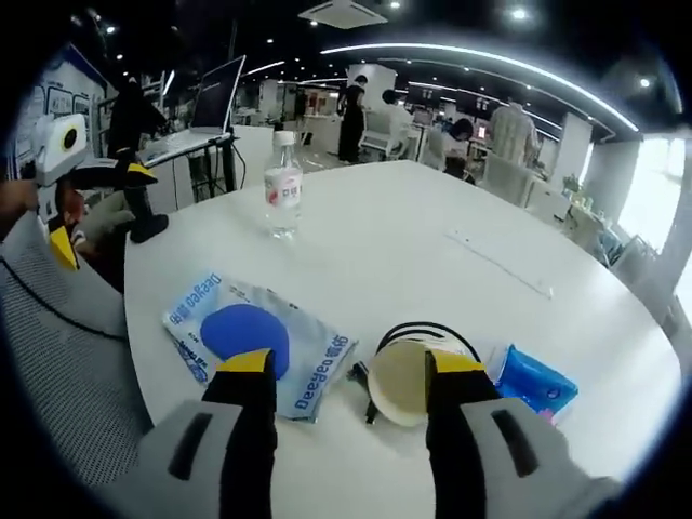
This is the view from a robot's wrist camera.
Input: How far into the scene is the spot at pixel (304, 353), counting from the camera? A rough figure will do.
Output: 218 mm.
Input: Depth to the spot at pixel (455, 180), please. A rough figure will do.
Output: 916 mm.
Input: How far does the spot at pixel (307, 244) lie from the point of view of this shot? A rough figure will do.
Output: 378 mm.
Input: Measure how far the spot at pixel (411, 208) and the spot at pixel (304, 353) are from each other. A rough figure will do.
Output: 456 mm.
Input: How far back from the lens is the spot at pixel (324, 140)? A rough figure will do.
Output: 4262 mm.
